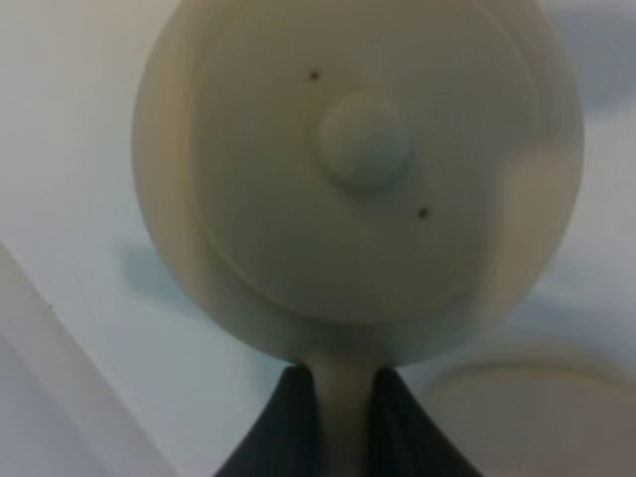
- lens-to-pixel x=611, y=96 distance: 138 millimetres
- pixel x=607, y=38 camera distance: 134 millimetres
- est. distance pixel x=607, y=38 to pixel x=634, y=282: 60 millimetres
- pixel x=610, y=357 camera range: 163 millimetres
